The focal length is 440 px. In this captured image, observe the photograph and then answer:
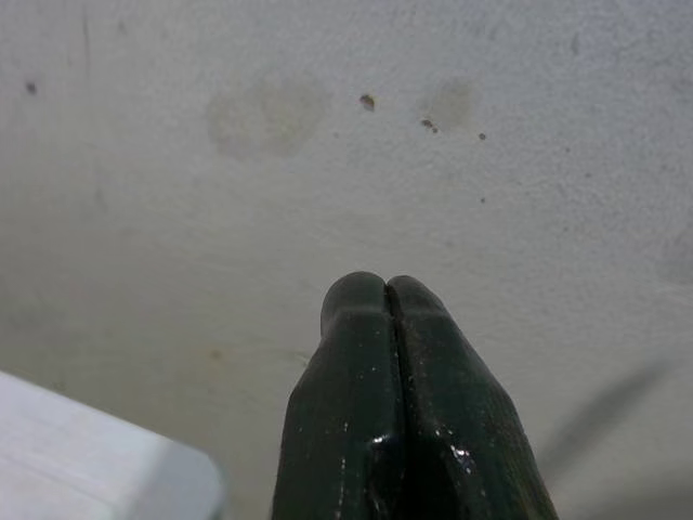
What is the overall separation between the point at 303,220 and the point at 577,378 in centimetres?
19.2

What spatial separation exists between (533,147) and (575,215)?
0.136 ft

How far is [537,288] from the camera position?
9.80 inches

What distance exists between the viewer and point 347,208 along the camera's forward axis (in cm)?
26.5

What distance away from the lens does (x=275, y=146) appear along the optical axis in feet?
0.869

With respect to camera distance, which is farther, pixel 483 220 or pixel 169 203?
pixel 169 203

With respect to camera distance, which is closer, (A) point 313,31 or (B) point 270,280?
(A) point 313,31

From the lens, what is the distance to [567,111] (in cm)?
20.9

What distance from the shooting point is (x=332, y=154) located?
0.255m

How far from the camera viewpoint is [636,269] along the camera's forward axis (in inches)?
8.91

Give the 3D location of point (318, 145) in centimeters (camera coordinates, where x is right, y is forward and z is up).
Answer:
(-1.8, 25.6, 6.6)

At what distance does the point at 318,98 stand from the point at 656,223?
18.4cm

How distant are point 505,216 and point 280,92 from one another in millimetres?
143

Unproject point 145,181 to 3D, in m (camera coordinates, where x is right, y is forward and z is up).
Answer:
(-0.143, 0.308, 0.054)

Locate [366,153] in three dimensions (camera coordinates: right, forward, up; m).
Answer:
(0.009, 0.248, 0.059)

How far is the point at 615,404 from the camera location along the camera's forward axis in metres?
0.263

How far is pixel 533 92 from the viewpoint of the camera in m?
0.211

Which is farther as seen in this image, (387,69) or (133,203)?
(133,203)

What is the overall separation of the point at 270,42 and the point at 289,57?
1.4cm

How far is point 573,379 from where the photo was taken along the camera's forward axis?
0.265 m

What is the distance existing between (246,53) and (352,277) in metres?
0.204
